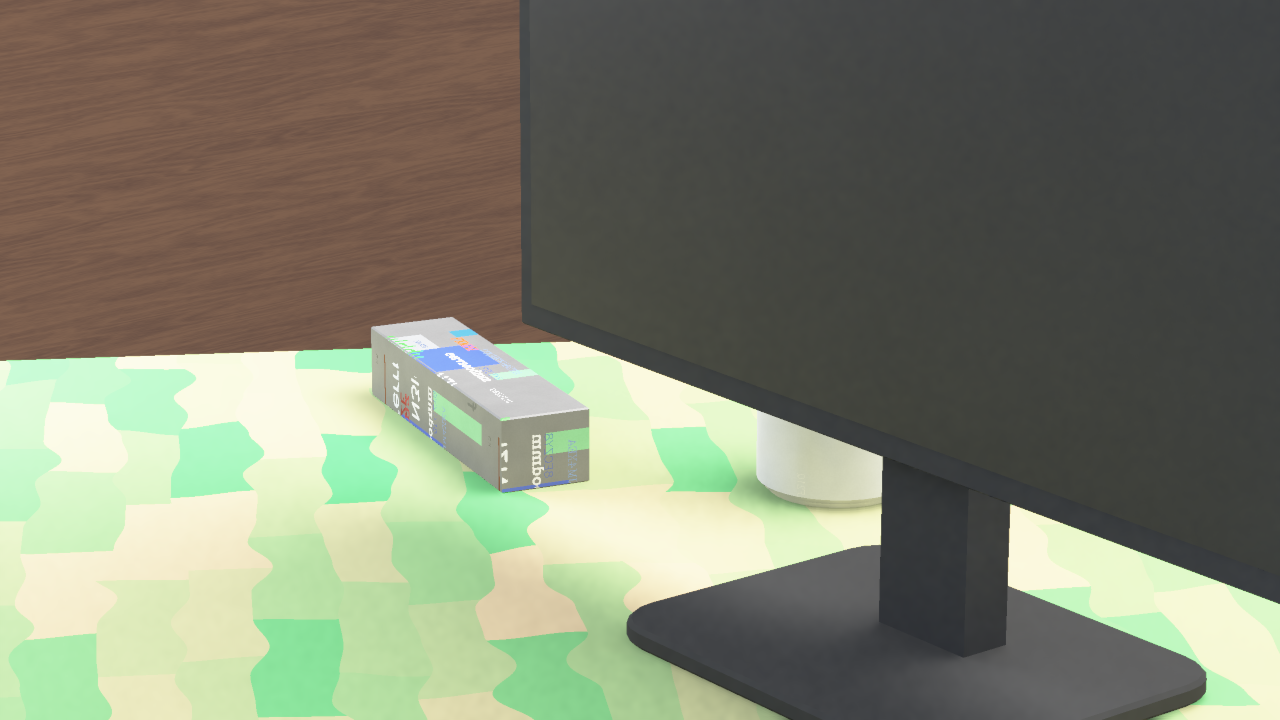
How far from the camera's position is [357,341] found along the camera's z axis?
4.618 metres

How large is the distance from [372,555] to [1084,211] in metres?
0.436

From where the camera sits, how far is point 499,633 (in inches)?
61.24

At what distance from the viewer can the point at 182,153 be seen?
4.363 meters

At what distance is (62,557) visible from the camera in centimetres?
165.0

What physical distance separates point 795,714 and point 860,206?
0.717 feet

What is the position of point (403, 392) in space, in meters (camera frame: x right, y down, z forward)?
(-0.126, 0.017, 1.854)

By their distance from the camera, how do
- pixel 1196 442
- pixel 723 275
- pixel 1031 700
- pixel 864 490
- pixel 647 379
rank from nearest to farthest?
pixel 1196 442, pixel 1031 700, pixel 723 275, pixel 864 490, pixel 647 379

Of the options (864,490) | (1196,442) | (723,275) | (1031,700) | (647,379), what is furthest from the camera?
(647,379)

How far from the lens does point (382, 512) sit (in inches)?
67.46

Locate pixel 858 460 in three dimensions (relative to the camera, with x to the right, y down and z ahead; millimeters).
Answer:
(107, 49, 1709)

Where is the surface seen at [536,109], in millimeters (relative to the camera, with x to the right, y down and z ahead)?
(-50, -120, 1664)

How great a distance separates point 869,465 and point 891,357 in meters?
0.229

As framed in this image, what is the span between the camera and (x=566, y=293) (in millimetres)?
1671

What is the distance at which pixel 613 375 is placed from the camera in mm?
1938

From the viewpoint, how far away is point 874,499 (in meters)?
1.720

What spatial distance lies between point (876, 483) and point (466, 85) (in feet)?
9.792

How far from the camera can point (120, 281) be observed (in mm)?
4341

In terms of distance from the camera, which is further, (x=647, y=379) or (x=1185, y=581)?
(x=647, y=379)

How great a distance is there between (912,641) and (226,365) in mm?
572

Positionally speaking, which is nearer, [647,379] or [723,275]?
[723,275]

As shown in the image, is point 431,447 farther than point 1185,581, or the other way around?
point 431,447

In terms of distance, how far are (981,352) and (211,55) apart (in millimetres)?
3019
